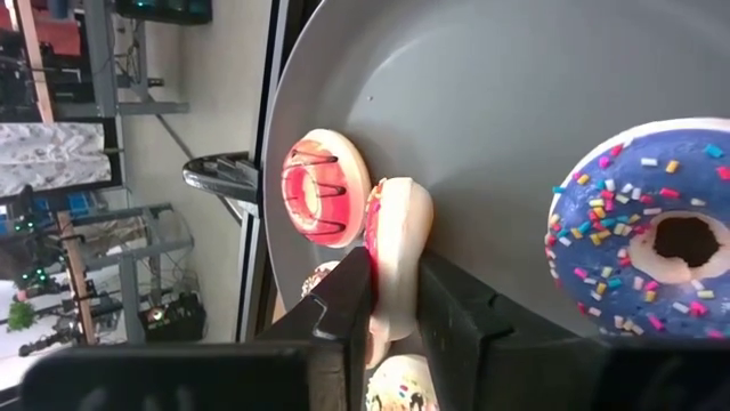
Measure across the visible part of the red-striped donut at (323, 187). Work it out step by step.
True size: about 4.7 cm
Opposite edges: (314, 242), (335, 132)
Size in pixels = sqrt((335 - 314)^2 + (242 - 132)^2) = 112 px
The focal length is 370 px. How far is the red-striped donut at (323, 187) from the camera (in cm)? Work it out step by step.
Distance = focal length * true size / size in pixels = 370 * 4.7 / 112 = 15.5 cm
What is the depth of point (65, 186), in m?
4.756
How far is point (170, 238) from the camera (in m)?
3.375
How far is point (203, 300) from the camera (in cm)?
342.2
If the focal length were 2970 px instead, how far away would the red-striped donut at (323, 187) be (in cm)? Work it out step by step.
Distance = focal length * true size / size in pixels = 2970 * 4.7 / 112 = 124.6 cm
